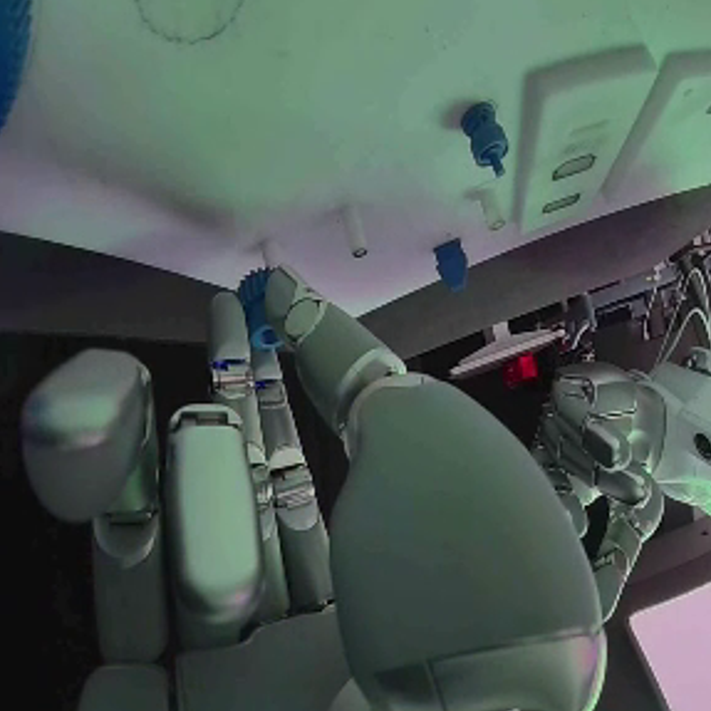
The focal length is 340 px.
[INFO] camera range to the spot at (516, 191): 16.8 centimetres
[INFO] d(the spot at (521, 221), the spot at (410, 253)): 7.2 centimetres
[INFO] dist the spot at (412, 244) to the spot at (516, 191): 6.6 centimetres
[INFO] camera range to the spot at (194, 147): 8.8 centimetres
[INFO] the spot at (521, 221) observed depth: 18.7 centimetres
